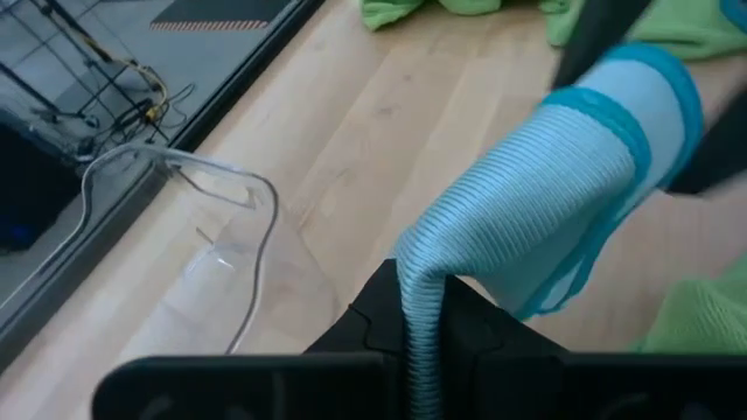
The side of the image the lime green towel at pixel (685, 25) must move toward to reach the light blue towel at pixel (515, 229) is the left.
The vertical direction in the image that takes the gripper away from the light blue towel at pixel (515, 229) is down.
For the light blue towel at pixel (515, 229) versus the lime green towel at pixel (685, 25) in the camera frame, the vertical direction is down.
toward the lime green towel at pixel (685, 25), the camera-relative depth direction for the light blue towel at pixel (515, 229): farther
